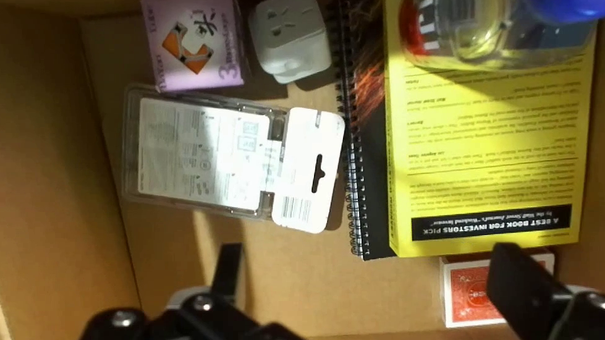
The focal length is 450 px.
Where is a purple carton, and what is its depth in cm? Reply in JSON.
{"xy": [190, 20], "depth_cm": 29.8}
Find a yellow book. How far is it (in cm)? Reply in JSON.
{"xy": [487, 128], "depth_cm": 33.3}
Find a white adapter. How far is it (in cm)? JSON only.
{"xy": [286, 20], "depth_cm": 31.2}
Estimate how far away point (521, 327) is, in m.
0.14
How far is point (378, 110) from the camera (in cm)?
36.2
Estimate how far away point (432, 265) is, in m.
0.41
